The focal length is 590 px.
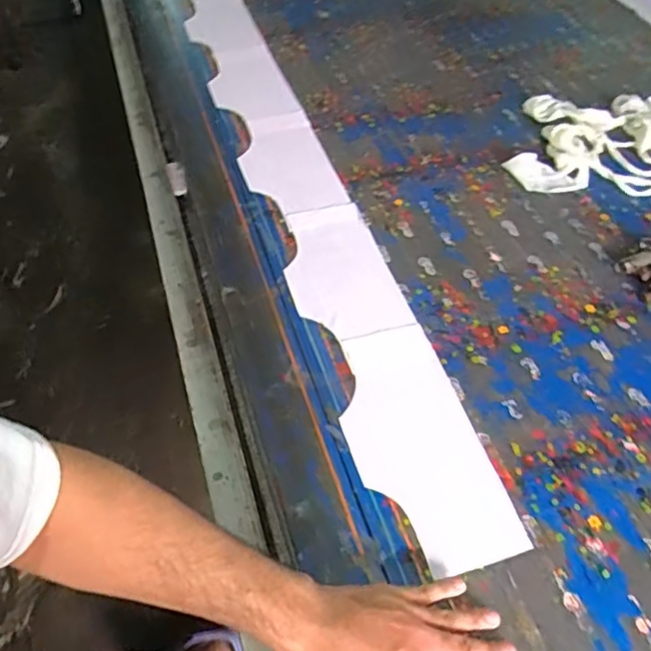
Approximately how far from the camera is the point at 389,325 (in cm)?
73.4

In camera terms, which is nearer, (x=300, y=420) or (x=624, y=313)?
(x=300, y=420)

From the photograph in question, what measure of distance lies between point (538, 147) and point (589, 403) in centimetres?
51.9

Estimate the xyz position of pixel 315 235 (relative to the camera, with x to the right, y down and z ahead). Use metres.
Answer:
(-0.015, -0.130, 0.843)

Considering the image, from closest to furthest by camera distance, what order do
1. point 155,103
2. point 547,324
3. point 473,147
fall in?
point 547,324
point 473,147
point 155,103

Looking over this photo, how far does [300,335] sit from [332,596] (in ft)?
1.057

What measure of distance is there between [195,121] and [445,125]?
18.09 inches

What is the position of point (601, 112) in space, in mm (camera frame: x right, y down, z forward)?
(497, -384, 1059)

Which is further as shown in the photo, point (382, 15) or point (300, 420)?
point (382, 15)

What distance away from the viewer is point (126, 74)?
3.682ft

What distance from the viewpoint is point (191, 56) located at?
3.998 ft

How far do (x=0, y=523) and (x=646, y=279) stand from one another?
2.665 feet

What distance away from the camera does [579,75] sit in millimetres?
1189

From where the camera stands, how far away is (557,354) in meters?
0.727

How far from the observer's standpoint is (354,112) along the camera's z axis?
1.055 meters

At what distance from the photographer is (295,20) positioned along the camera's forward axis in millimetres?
1269

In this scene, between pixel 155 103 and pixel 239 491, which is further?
pixel 155 103

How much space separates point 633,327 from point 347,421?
40.8 cm

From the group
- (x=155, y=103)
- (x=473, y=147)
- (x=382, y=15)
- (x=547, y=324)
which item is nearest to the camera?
(x=547, y=324)

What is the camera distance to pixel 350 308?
0.748 m

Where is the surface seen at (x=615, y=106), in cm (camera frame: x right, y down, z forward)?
(53.7, -40.5, 108.7)

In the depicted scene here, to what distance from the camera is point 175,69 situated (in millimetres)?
1191

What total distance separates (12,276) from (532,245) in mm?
1994
